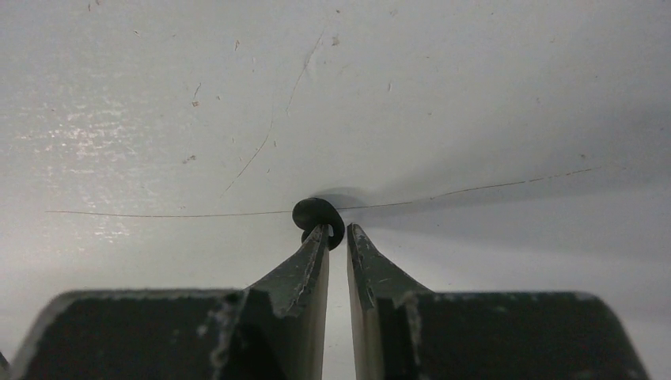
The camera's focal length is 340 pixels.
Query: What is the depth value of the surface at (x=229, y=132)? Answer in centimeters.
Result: Somewhere near 14.7 cm.
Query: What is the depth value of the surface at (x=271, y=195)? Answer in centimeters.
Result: Somewhere near 15.8 cm.
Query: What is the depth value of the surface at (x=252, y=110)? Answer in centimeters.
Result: Somewhere near 14.1 cm.
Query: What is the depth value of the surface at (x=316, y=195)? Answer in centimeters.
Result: Somewhere near 15.5 cm.
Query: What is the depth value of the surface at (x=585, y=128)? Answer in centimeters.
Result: Somewhere near 12.9 cm.
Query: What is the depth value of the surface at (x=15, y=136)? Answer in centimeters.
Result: Somewhere near 16.1 cm.
